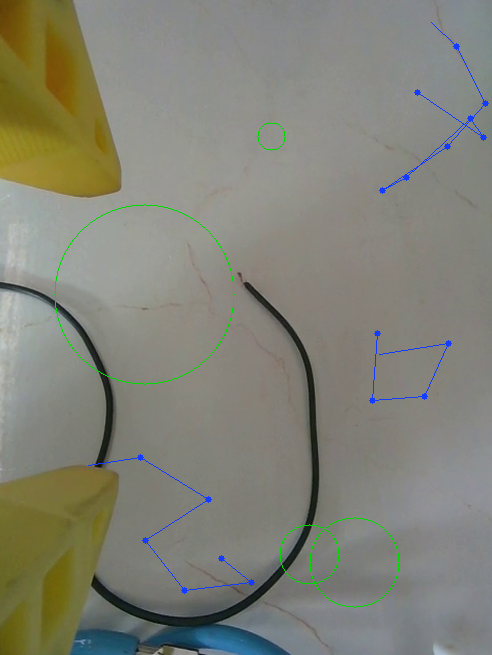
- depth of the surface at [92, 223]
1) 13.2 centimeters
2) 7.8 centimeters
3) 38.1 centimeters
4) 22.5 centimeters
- 4
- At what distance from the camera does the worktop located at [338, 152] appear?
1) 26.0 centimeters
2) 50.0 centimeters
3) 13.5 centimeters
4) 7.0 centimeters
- 1
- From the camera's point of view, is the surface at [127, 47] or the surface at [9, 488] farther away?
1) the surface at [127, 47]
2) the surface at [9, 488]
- 1
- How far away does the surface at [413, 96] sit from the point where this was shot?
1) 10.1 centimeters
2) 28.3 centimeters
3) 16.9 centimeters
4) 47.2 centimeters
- 2
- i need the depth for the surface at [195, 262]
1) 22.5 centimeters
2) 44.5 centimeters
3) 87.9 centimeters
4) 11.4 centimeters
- 1
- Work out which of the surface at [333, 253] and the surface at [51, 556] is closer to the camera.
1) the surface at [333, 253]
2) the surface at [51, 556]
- 2
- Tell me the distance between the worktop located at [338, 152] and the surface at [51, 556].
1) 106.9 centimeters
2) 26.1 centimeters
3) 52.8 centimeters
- 2
